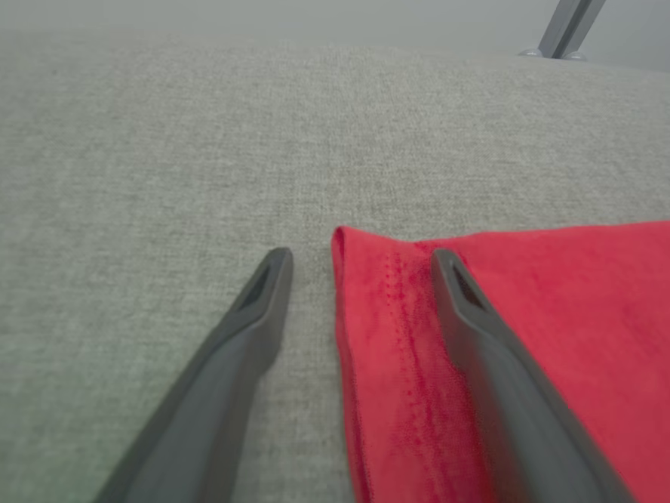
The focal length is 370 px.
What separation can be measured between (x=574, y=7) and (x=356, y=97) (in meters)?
0.45

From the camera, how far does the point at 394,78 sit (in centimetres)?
17.3

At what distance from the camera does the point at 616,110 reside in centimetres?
16.2

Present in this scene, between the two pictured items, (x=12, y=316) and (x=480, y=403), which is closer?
(x=480, y=403)

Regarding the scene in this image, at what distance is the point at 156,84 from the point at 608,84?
8.97 inches

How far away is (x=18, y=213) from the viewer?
0.12 meters

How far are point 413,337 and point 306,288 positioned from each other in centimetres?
3.1

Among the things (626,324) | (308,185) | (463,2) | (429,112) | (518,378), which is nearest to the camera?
(518,378)

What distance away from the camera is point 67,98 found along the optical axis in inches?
6.12

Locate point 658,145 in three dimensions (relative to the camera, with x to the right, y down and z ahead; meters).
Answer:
(0.142, -0.046, 0.144)

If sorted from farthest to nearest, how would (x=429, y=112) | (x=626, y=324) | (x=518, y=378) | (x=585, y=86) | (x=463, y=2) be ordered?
(x=463, y=2)
(x=585, y=86)
(x=429, y=112)
(x=626, y=324)
(x=518, y=378)

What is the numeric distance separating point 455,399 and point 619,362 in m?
0.05

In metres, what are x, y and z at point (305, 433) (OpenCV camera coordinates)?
(-0.006, 0.038, 0.080)

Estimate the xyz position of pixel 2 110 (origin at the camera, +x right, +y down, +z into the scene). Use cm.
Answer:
(-13.0, -5.5, 15.0)

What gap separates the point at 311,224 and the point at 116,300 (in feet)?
0.18

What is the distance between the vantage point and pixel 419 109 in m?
0.15

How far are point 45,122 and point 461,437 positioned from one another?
6.91 inches

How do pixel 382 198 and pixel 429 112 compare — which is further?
pixel 429 112

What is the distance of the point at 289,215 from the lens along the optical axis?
115 mm

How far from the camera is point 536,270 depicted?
0.345ft

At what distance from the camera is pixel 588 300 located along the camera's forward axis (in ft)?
0.33

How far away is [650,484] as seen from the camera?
0.07 metres

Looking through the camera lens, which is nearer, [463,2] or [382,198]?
[382,198]
